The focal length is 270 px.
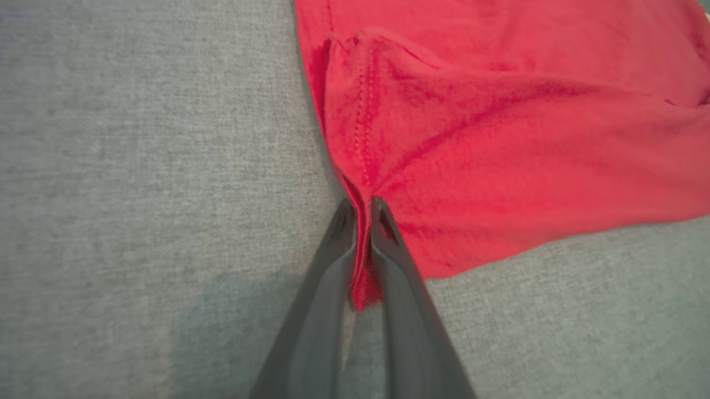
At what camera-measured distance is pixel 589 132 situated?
12.1 centimetres

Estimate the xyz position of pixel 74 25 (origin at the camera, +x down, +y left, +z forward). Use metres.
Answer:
(-0.057, 0.096, 0.086)

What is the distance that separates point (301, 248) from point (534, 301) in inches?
3.45

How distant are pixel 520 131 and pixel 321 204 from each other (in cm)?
9.0

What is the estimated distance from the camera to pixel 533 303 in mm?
98

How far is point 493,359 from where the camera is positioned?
9.0 centimetres

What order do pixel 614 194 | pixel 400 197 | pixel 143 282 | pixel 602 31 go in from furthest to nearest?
1. pixel 602 31
2. pixel 614 194
3. pixel 400 197
4. pixel 143 282

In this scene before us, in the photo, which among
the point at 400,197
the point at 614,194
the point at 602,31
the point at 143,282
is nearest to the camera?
the point at 143,282

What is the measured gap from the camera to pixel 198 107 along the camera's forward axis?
8.8 centimetres

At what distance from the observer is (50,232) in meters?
0.069

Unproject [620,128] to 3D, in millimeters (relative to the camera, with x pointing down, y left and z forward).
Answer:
(-31, -129, 126)

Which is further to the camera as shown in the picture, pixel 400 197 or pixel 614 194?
pixel 614 194

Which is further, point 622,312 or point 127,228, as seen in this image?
point 622,312

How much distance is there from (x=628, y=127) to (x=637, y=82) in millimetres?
51

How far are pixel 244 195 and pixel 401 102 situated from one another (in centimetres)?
6.6

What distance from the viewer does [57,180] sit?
2.86 inches

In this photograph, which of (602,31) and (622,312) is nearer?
(622,312)

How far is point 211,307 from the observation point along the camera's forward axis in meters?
0.074

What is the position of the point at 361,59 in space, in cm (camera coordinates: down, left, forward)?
(-5.0, -0.3, 10.2)

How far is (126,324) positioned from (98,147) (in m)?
0.051

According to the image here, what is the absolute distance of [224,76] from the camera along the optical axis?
0.093 meters

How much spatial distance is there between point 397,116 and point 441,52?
1.82 inches

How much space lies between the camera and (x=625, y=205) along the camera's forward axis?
0.122 m
